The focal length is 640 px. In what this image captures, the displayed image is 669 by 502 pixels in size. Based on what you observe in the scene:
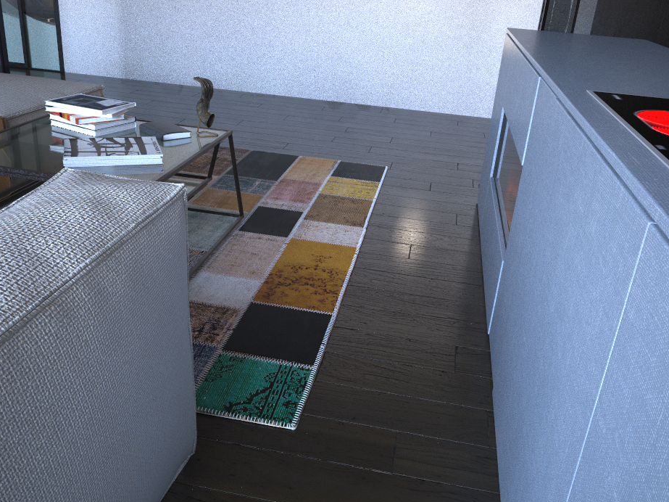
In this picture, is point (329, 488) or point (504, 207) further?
point (504, 207)

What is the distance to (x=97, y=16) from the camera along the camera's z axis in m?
5.42

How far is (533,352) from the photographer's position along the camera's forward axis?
128cm

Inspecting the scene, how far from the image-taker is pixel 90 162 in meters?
2.04

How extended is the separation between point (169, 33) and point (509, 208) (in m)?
4.17

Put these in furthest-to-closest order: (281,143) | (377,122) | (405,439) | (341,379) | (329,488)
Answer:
(377,122) > (281,143) > (341,379) > (405,439) > (329,488)

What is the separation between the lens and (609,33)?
29.2 ft

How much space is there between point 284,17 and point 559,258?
4492mm

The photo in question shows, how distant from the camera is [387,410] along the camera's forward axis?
66.4 inches

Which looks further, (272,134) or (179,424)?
(272,134)

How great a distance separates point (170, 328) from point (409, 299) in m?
1.22

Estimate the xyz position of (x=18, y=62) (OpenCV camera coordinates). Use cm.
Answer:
(-282, -168, 569)

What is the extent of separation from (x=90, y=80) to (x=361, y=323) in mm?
4283

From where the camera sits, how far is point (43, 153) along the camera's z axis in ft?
7.00

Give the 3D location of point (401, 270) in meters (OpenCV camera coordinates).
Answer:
(0.26, 0.08, 2.46)

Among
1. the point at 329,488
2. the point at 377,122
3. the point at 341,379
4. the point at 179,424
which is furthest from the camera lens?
the point at 377,122

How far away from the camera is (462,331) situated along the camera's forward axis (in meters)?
2.08

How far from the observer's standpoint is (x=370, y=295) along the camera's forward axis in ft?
7.42

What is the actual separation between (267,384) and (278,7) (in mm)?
4117

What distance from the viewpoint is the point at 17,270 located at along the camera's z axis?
86cm

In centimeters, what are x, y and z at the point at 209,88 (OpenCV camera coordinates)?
(-47, -61, 243)

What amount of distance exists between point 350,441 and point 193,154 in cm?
118

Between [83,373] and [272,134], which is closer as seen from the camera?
[83,373]
